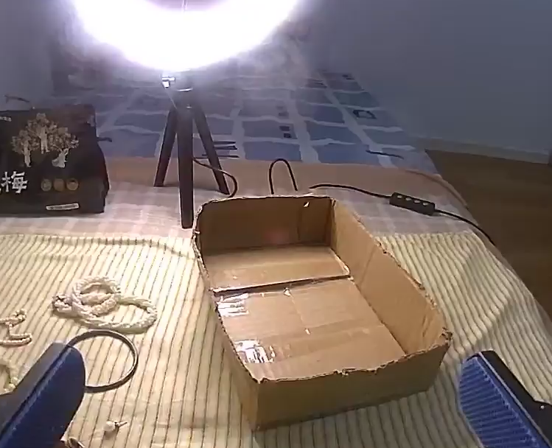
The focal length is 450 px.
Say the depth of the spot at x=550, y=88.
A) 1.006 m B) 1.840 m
B) 1.840 m
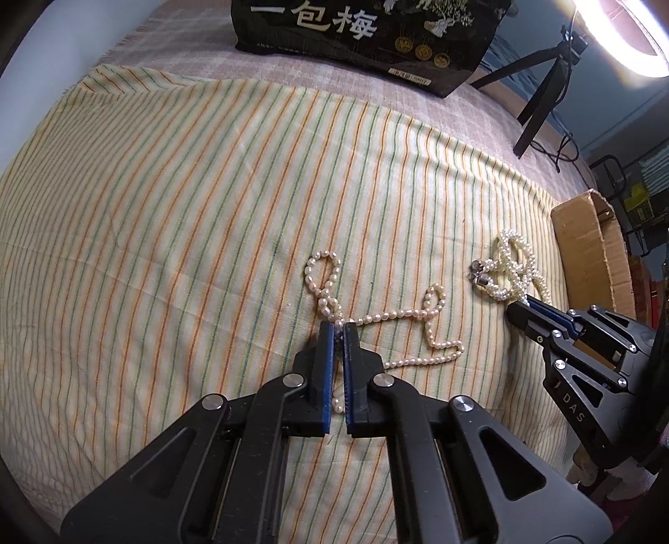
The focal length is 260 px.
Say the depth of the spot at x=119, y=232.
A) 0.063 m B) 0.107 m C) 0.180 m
B) 0.107 m
